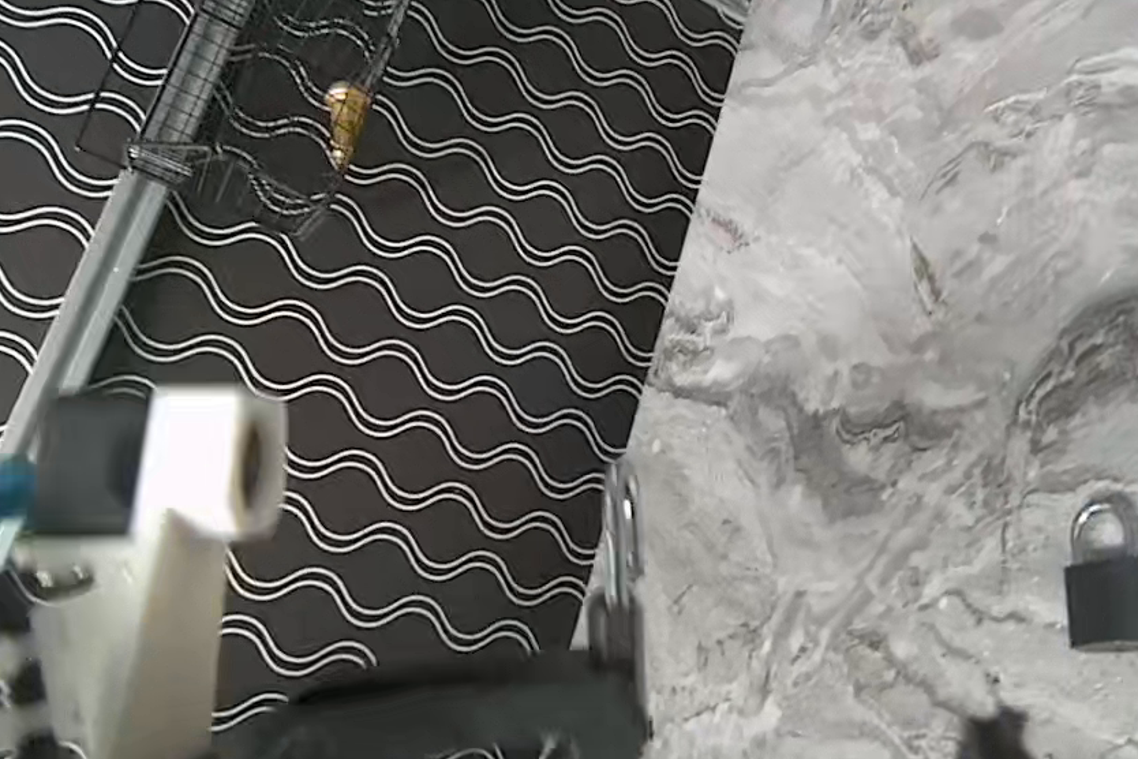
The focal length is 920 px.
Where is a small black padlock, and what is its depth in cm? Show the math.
Position in the image: (1115, 610)
Opposite edges: (1105, 494), (1117, 650)
Size in pixels = sqrt((1117 - 1105)**2 + (650 - 494)**2) = 156 px
True size ~ 5.5 cm
Depth = focal length * true size / size in pixels = 920 * 5.5 / 156 = 32.4 cm
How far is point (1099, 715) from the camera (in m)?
0.331
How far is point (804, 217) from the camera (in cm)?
61.8
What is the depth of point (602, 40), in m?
0.828
